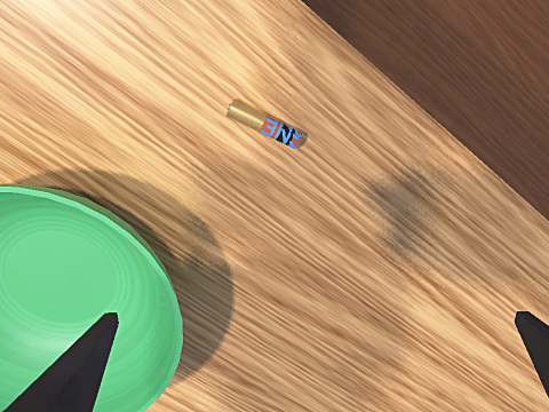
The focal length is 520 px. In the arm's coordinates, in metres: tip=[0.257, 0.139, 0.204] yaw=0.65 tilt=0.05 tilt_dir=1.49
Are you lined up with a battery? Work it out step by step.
Battery: pixel (263, 124)
Going straight down, the gripper lands at: (282, 120)
Gap right in the picture ≈ -0.011 m
Gap up in the picture ≈ 0.000 m
Picture right, in the arm's axes = (cos(yaw), sin(yaw)) = (cos(0.65), sin(0.65)) = (0.796, 0.605)
Picture up, in the arm's axes = (-sin(yaw), cos(yaw)) = (-0.605, 0.796)
Move = gap right × picture right + gap up × picture up = -0.011 × (0.796, 0.605) + 0.000 × (-0.605, 0.796) = (-0.009, -0.007) m
New position = tip + move = (0.257, 0.139) + (-0.009, -0.007) = (0.248, 0.132) m
Distance to move = √((-0.009)² + (-0.007)²) = 0.011 m
Lined up (within 0.02 m)? 0.011 < 0.02, so yes
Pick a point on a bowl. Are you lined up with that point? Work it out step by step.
Bowl: pixel (36, 298)
Going straight down, the gripper lands at: (282, 120)
Gap right in the picture ≈ -0.161 m
Gap up in the picture ≈ -0.115 m
Picture right, in the arm's axes = (cos(yaw), sin(yaw)) = (cos(0.65), sin(0.65)) = (0.796, 0.605)
Picture up, in the arm's axes = (-sin(yaw), cos(yaw)) = (-0.605, 0.796)
Move = gap right × picture right + gap up × picture up = -0.161 × (0.796, 0.605) + (-0.115) × (-0.605, 0.796) = (-0.059, -0.189) m
New position = tip + move = (0.257, 0.139) + (-0.059, -0.189) = (0.198, -0.050) m
Distance to move = √((-0.059)² + (-0.189)²) = 0.198 m
Lined up (within 0.02 m)? 0.198 ≥ 0.02, so no
